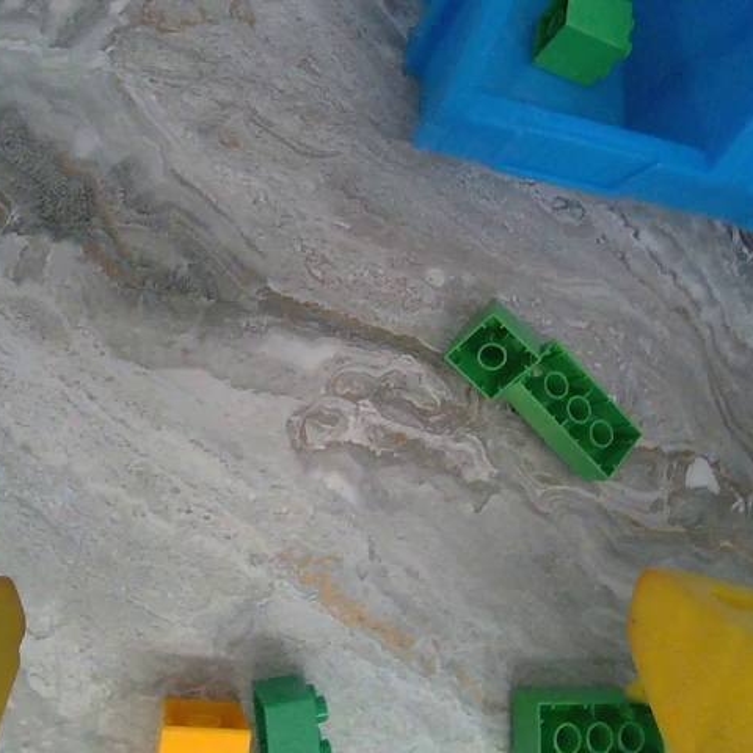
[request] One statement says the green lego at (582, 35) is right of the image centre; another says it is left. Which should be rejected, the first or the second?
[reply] the second
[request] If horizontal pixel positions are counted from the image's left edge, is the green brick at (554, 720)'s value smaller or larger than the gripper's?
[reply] larger
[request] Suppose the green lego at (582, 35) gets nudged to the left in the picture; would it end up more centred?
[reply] yes
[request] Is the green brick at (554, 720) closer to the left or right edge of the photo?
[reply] right
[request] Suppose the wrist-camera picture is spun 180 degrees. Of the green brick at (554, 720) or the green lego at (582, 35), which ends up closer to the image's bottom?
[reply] the green lego
